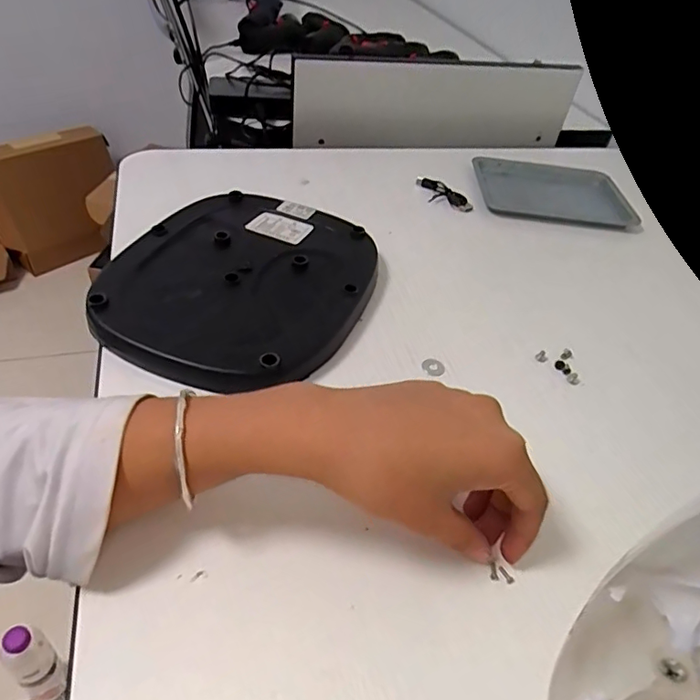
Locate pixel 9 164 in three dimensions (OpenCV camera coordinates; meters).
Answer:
(-0.899, -0.489, 1.378)

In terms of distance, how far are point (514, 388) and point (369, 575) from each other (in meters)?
0.178

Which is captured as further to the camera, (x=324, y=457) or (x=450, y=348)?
(x=450, y=348)

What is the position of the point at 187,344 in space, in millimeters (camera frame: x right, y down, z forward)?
(-103, -3, 331)

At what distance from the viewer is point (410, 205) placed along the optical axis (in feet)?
1.809

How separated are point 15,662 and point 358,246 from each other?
2.390 ft

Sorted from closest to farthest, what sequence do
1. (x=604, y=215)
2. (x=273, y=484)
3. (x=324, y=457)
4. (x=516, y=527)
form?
(x=324, y=457) < (x=516, y=527) < (x=273, y=484) < (x=604, y=215)

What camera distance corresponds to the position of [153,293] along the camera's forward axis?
1.203 ft

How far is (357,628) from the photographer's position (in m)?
0.245

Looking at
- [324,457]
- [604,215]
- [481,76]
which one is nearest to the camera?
[324,457]

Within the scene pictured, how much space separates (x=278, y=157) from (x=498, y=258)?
28.2cm

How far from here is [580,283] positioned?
480mm

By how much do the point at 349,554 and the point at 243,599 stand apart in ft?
0.180

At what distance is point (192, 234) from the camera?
431 millimetres

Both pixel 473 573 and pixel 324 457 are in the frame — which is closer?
pixel 324 457

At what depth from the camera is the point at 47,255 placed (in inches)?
57.07

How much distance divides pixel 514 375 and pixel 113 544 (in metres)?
0.278

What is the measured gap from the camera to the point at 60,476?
224 mm

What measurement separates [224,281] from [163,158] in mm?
279

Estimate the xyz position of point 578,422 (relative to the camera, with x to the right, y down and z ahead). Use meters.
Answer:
(0.155, 0.049, 0.354)

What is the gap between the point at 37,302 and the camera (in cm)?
147.6

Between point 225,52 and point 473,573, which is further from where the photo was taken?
point 225,52

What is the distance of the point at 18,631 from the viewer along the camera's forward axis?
2.300ft
